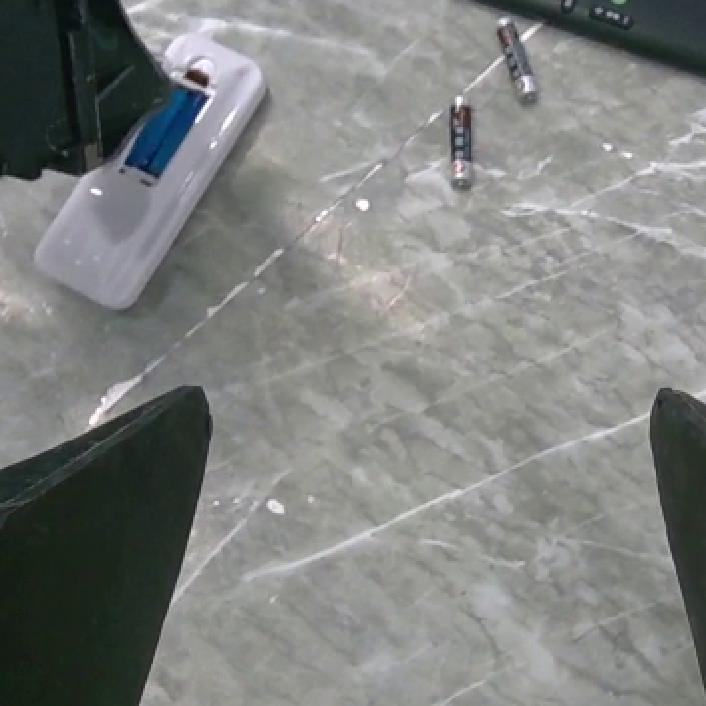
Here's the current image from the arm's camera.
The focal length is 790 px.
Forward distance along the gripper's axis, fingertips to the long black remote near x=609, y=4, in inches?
11.0 inches more.

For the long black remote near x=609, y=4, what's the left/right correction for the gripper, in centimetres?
Just about 7.9 centimetres to the right.

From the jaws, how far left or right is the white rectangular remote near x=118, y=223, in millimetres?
144 millimetres to the left, roughly.

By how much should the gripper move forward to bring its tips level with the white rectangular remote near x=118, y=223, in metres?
Still 0.166 metres.

